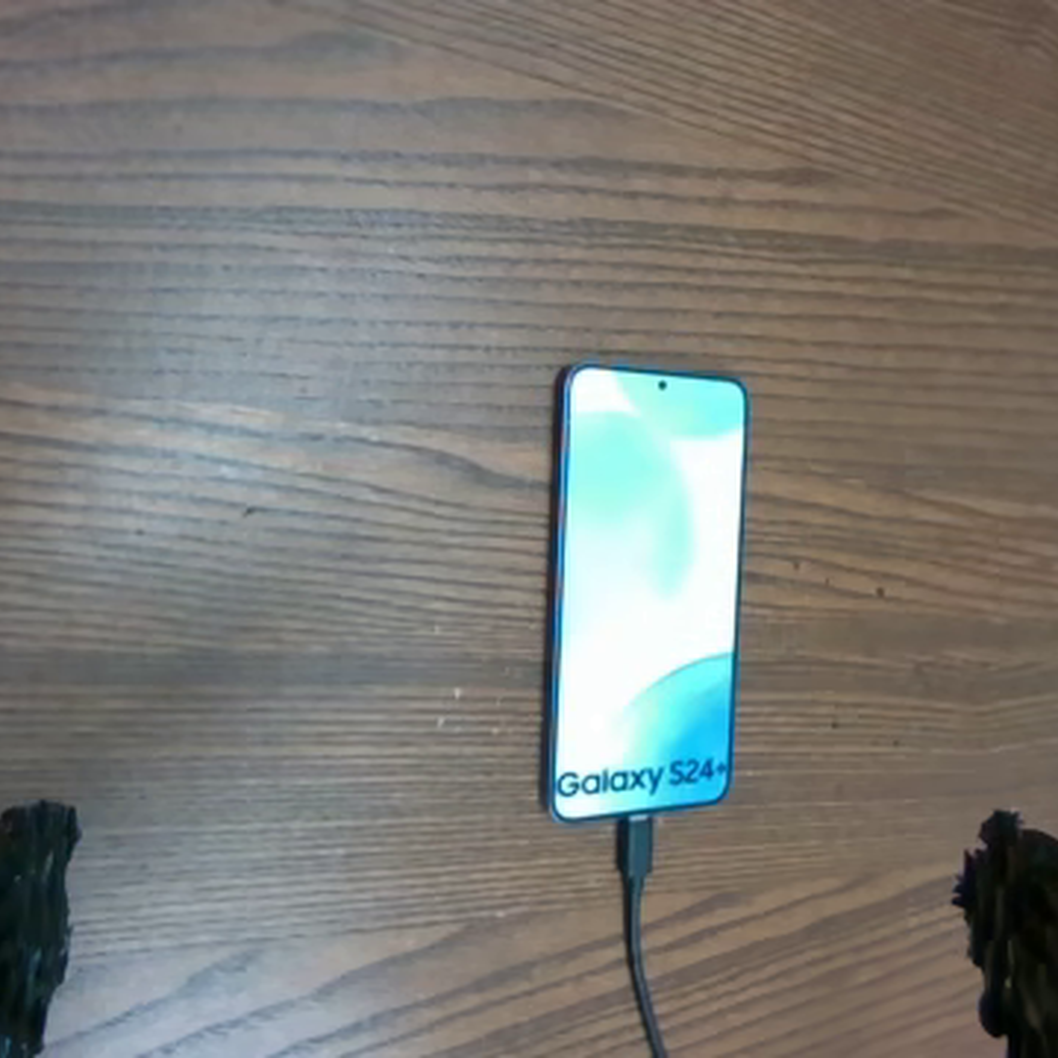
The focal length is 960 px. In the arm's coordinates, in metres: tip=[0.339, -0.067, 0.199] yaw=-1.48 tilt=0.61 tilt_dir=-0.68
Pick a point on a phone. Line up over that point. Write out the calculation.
Phone: pixel (656, 424)
Where the gripper would land: (218, 619)
Error right in the image ≈ 0.146 m
Error up in the image ≈ 0.063 m
Image right, in the arm's axes = (cos(yaw), sin(yaw)) = (cos(-1.48), sin(-1.48)) = (0.091, -0.996)
Image up, in the arm's axes = (-sin(yaw), cos(yaw)) = (0.996, 0.091)
Move = error right × image right + error up × image up = 0.146 × (0.091, -0.996) + 0.063 × (0.996, 0.091) = (0.076, -0.140) m
Goal = tip + move = (0.339, -0.067) + (0.076, -0.140) = (0.415, -0.207) m
Distance to move = √(0.076² + (-0.140)²) = 0.159 m
Lined up before moving (within 0.02 m)? 0.159 ≥ 0.02, so no
